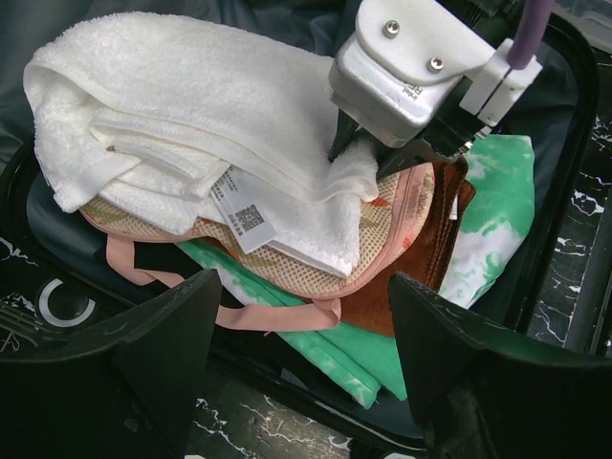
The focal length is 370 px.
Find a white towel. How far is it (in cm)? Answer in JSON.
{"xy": [147, 100], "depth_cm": 26.5}
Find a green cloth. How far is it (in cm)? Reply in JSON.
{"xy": [360, 359], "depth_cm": 27.8}
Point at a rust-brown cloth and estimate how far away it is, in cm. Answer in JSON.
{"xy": [366, 310], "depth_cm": 27.8}
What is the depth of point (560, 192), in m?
0.314
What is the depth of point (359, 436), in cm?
26.2
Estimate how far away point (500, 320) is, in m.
0.297
